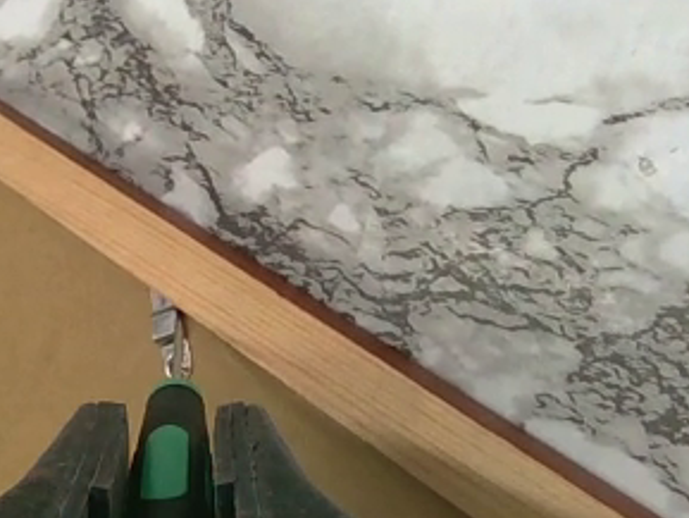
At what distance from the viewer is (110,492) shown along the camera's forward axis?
0.101 m

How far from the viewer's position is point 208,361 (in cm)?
20.0

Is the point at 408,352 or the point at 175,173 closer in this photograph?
the point at 408,352

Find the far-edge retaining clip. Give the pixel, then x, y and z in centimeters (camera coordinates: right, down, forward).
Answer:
[170, 337], at (-3.9, 1.7, 20.5)

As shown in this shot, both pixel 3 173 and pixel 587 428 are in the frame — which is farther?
pixel 3 173

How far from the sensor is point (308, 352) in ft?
0.581

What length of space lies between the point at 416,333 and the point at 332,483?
34 millimetres

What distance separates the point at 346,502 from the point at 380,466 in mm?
10

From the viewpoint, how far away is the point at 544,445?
0.568 feet

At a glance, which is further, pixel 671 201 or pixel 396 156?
pixel 396 156

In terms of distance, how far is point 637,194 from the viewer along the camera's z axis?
0.173 m

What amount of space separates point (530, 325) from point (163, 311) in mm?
79

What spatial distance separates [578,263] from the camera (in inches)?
6.93

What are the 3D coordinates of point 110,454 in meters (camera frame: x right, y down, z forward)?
(-0.029, 0.024, 0.113)

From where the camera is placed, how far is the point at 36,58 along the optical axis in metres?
0.252

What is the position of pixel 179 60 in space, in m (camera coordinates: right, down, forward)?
(-0.040, -0.048, 0.228)

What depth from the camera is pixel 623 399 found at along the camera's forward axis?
16.9 cm

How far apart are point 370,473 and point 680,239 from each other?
0.069 metres
